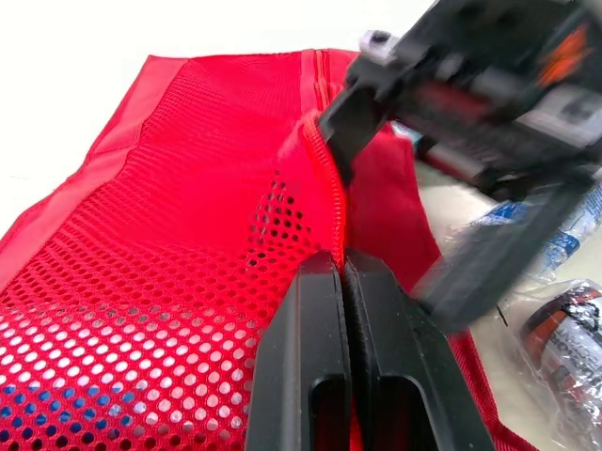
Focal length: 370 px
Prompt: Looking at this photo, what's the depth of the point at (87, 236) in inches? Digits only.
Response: 5.4

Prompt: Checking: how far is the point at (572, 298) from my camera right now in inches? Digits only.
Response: 5.1

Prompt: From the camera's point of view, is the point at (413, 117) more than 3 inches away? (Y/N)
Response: Y

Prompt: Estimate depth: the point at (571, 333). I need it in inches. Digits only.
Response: 4.7

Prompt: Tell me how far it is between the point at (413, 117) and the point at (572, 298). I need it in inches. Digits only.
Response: 3.3

